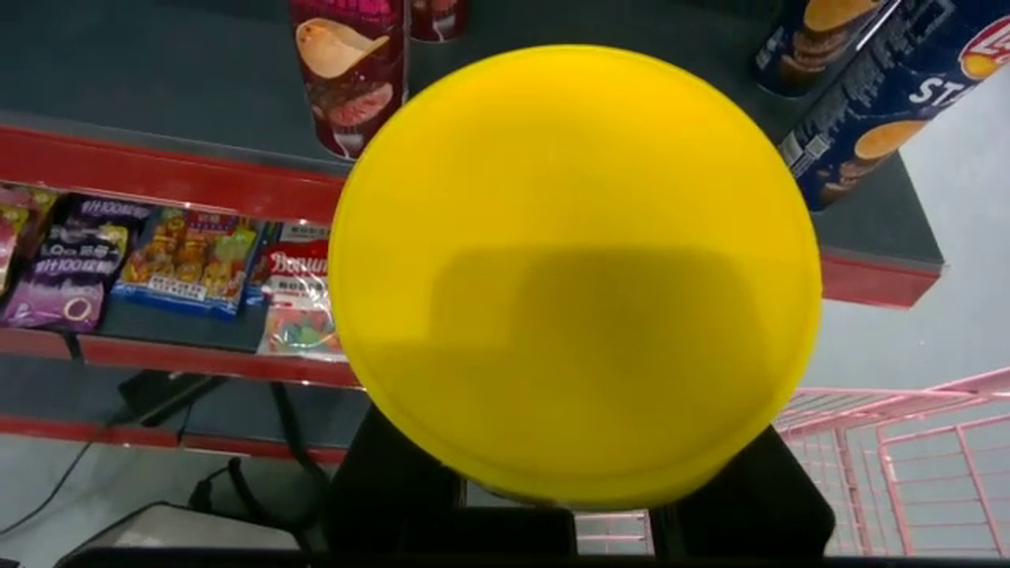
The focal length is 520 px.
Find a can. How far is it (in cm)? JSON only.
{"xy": [938, 48], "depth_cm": 31.2}
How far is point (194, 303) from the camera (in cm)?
70.7
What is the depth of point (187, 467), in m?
1.069
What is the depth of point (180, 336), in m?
0.708
